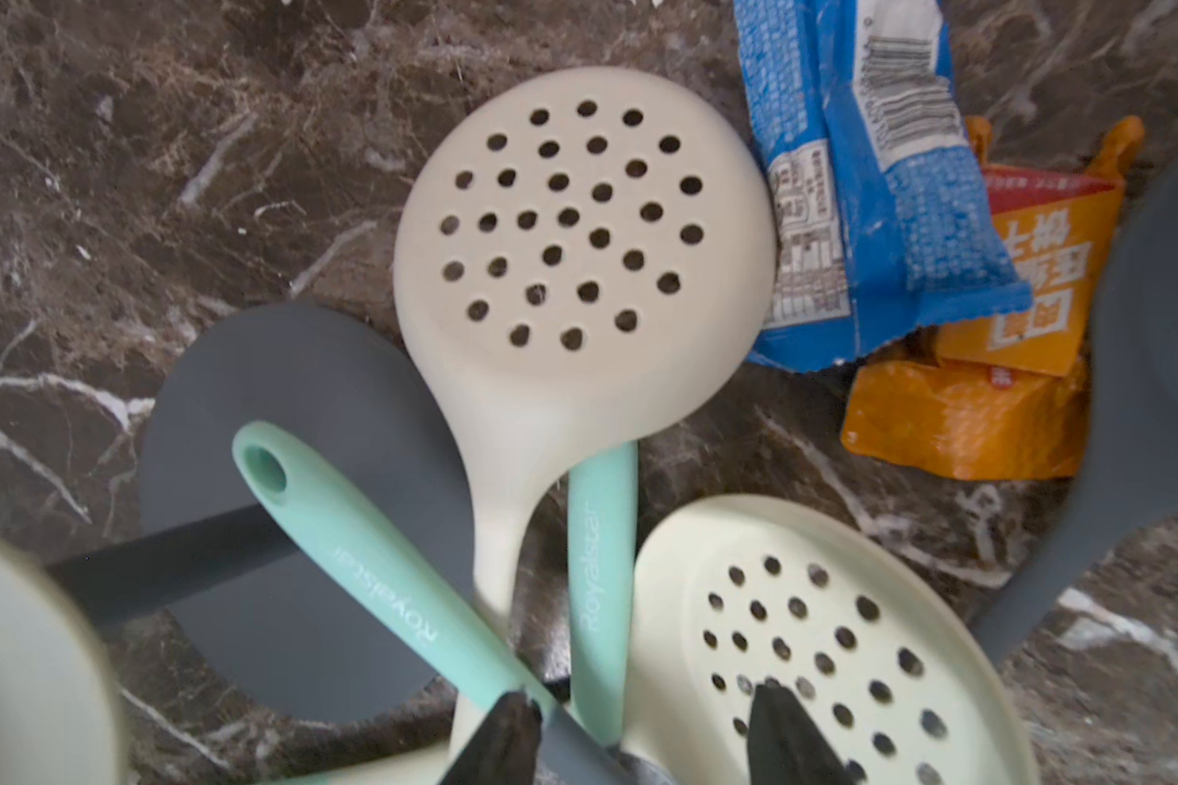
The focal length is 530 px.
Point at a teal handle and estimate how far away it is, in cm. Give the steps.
Pixel: (322, 510)
Opposite edges: (362, 604), (417, 549)
Size in pixels = sqrt((417 - 362)^2 + (604 - 549)^2) = 78 px
Actual size ≈ 1.9 cm
Distance from the camera = focal length * actual size / size in pixels = 530 * 1.9 / 78 = 12.9 cm
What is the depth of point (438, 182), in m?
0.138
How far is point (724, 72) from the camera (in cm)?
15.0
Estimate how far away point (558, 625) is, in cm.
17.6
